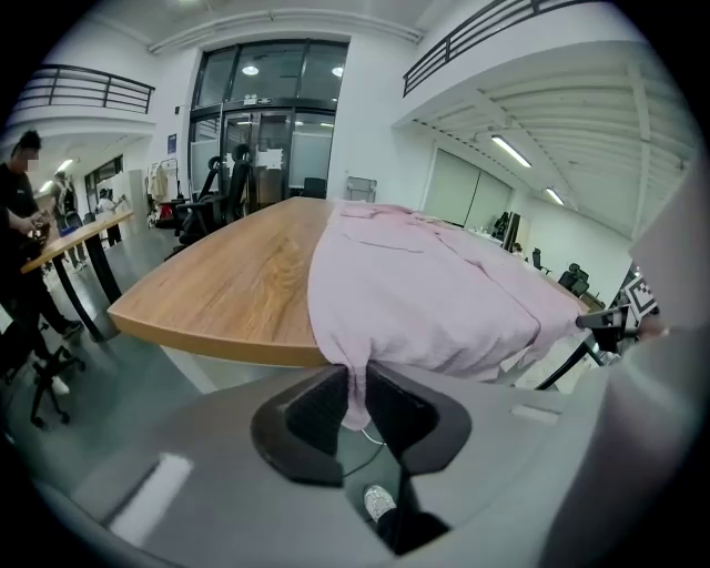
Which is closer to where the photo was taken from, the spot at [416, 292] or the spot at [376, 176]? the spot at [416, 292]
The spot at [490, 209] is less than 2 m from camera, true? no
What's the z-distance of the spot at [462, 148] from the camera in meters? 3.1 m
camera to the spot at [265, 154] longer than camera to the spot at [367, 220]? yes
need distance the spot at [376, 176] to the spot at [490, 209]
(Unit: meters) 4.0 m
What's the z-distance of the spot at [363, 138] from the camera in meters? 2.9 m
Distance from the spot at [462, 148] to the spot at [265, 154] in meters? 4.7 m
Straight-line distance, the spot at [416, 292] to the spot at [363, 138] in meters? 4.1 m
